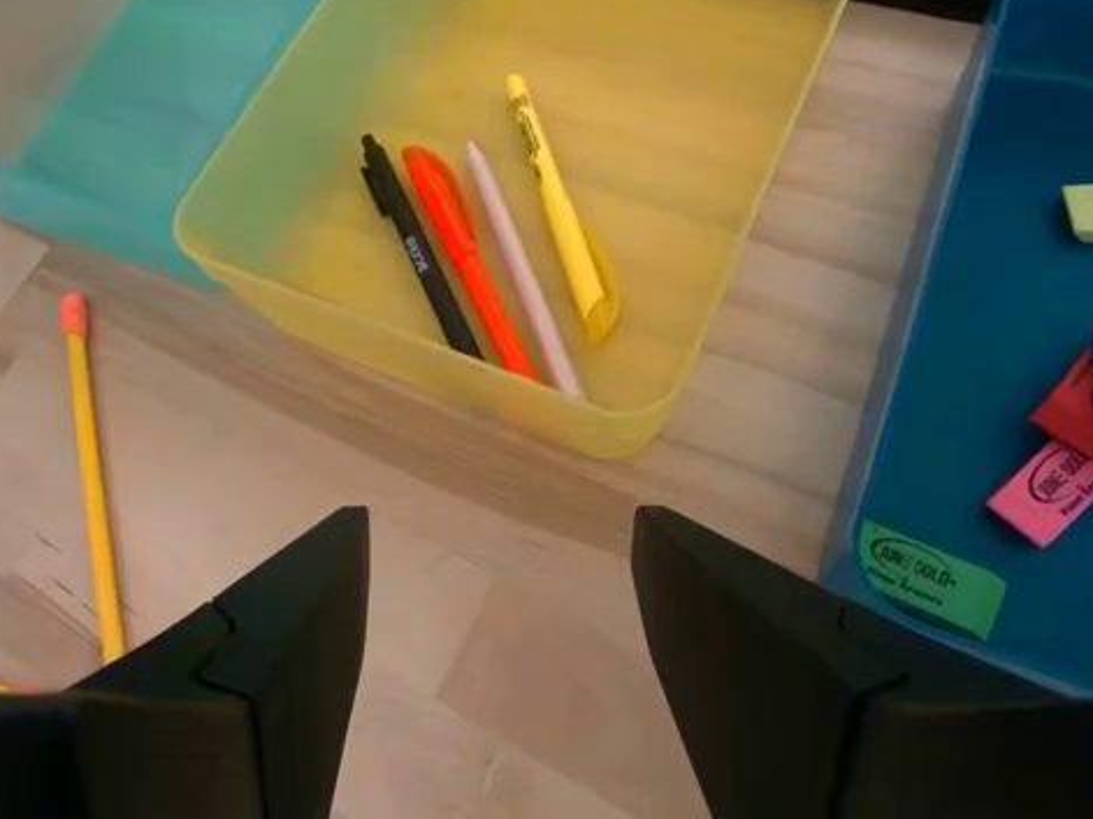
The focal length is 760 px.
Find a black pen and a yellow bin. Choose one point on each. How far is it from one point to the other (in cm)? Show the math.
Black pen: at (379, 172), depth ~ 33.5 cm
Yellow bin: at (667, 66), depth ~ 33.9 cm
Difference across the image ~ 13.9 cm
Depth difference = 33.9 - 33.5 = 0.4 cm
Straight-line distance = sqrt(difference across the image**2 + depth difference**2) = sqrt(13.9**2 + 0.4**2) = 13.9 cm
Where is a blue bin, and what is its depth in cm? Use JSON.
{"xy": [1075, 98], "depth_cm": 29.3}
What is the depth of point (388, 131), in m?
0.35
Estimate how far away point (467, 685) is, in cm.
25.5
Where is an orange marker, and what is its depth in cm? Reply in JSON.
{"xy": [435, 182], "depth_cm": 32.6}
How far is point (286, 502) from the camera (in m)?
0.29
